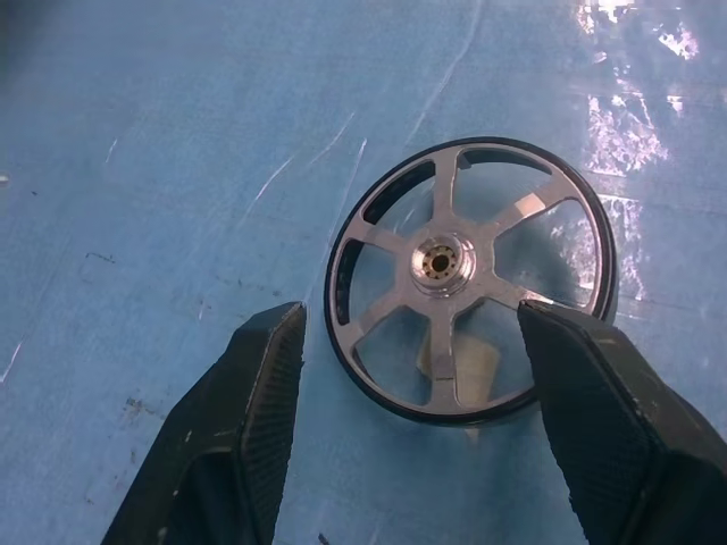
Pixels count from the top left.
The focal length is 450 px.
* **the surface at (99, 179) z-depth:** 21.2 centimetres
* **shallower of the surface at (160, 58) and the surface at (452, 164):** the surface at (452, 164)
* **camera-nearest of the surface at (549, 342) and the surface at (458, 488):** the surface at (549, 342)
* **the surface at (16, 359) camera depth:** 19.5 centimetres
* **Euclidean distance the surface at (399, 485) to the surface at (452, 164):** 9.9 centimetres
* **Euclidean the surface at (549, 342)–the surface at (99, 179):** 21.5 centimetres
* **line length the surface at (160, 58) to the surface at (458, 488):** 23.8 centimetres
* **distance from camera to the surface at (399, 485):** 13.5 centimetres
